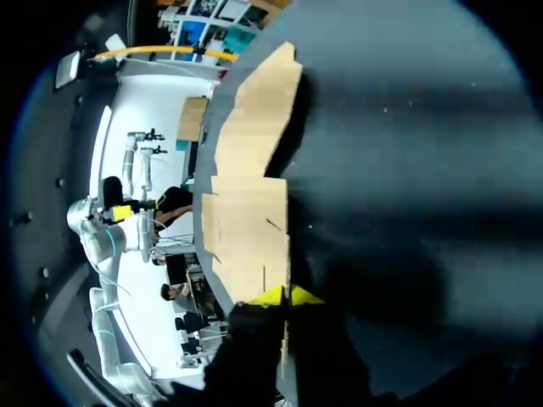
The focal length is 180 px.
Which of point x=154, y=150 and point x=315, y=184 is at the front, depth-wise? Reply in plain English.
The nearer one is point x=315, y=184.
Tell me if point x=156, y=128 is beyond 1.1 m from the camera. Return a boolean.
True
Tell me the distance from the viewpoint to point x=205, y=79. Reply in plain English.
Depth: 2.32 m.
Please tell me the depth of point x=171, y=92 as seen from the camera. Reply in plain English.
Roughly 2.19 m from the viewpoint.
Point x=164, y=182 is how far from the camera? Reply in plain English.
About 2.50 m from the camera.
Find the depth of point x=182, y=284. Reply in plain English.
Depth: 2.03 m.
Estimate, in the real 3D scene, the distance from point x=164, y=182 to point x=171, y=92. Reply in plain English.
It's about 1.75 m.
